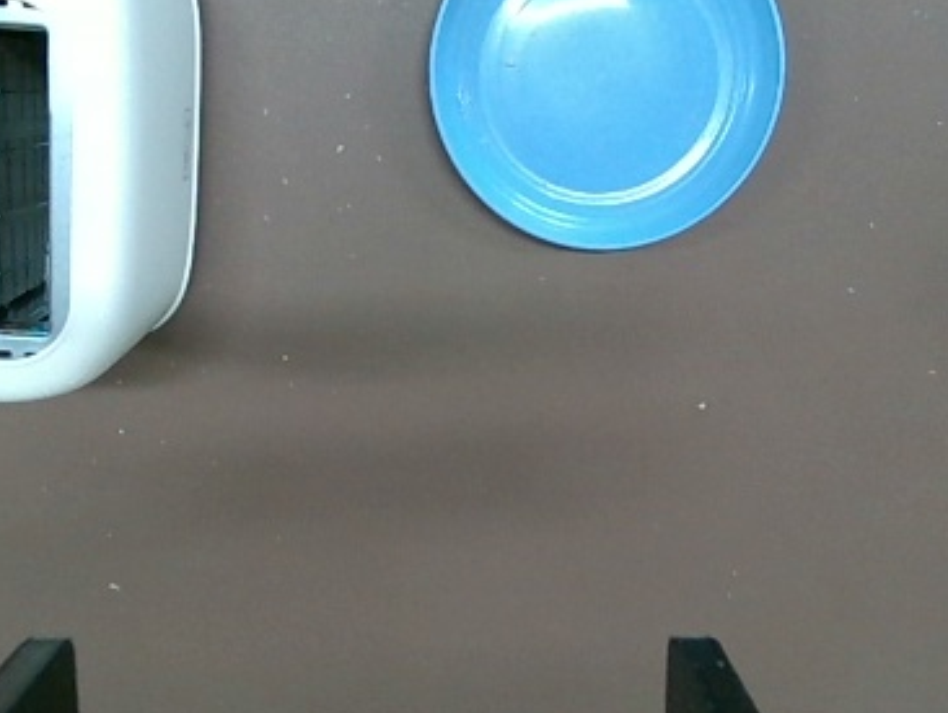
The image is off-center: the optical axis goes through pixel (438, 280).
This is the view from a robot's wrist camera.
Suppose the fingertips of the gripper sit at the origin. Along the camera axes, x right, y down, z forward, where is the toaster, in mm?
-145, -174, 238
